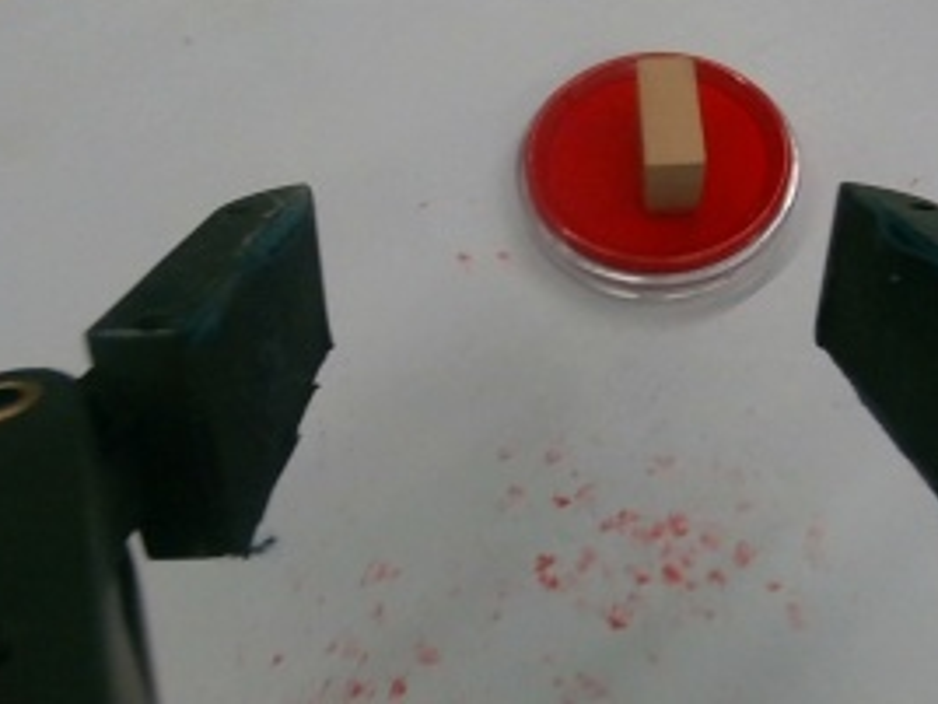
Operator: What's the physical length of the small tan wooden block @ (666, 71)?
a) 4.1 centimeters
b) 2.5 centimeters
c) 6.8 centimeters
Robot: a) 4.1 centimeters
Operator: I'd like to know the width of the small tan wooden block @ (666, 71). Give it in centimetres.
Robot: 1.5 centimeters
